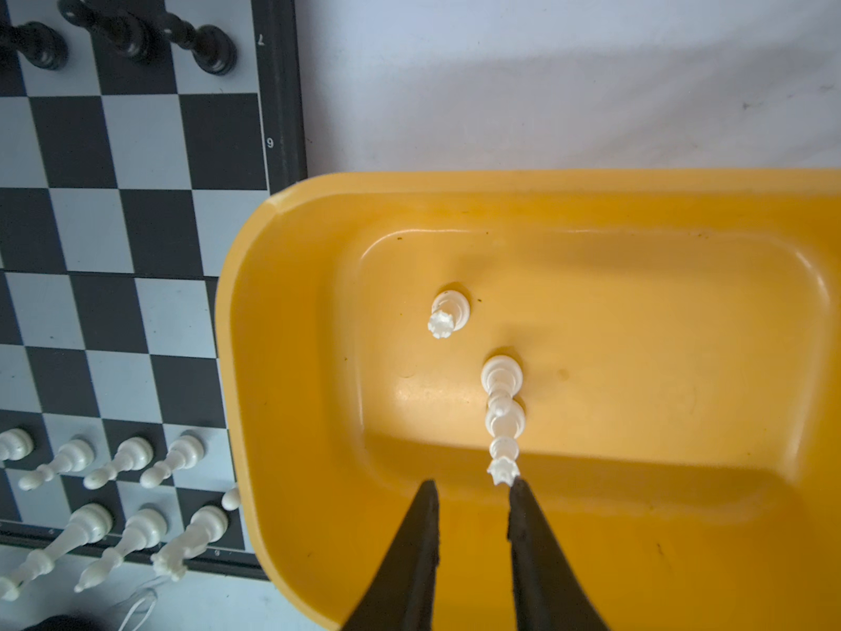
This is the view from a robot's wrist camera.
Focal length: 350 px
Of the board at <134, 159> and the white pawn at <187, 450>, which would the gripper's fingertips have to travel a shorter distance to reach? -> the white pawn
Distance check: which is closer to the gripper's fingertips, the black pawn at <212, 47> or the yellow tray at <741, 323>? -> the yellow tray
